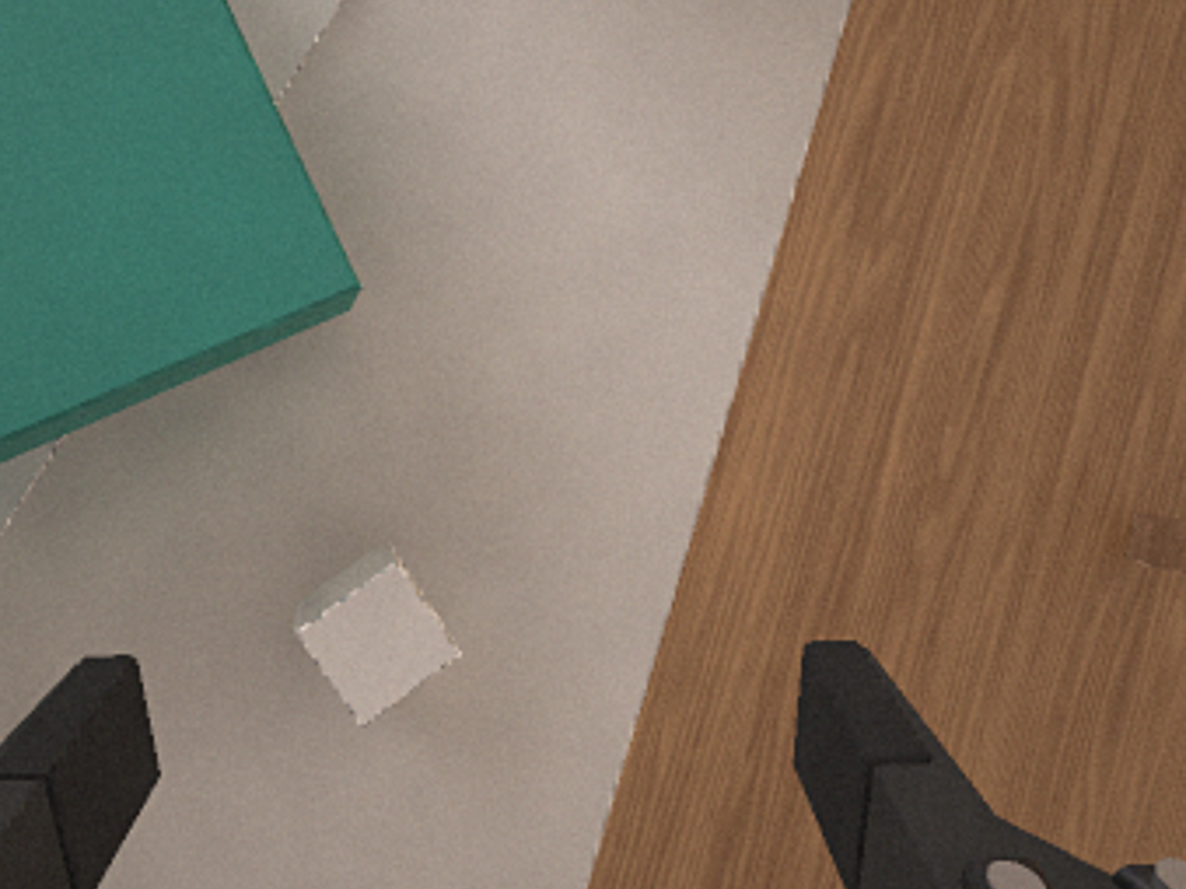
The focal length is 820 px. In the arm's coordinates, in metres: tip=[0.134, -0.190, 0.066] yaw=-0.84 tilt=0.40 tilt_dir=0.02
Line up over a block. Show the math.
Block: at (372, 631)
Where the gripper would land: (433, 634)
Error right in the picture: about -0.011 m
Error up in the picture: about 0.002 m
Picture right, in the arm's axes = (cos(yaw), sin(yaw)) = (cos(-0.84), sin(-0.84)) = (0.667, -0.745)
Picture up, in the arm's axes = (-sin(yaw), cos(yaw)) = (0.745, 0.667)
Move = error right * picture right + error up * picture up = -0.011 * (0.667, -0.745) + 0.002 * (0.745, 0.667) = (-0.006, 0.010) m
Goal = tip + move = (0.134, -0.190) + (-0.006, 0.010) = (0.128, -0.180) m
Length of the move = sqrt((-0.006)^2 + 0.010^2) = 0.012 m
Lined up to begin with (within 0.02 m)? 0.012 < 0.02, so yes
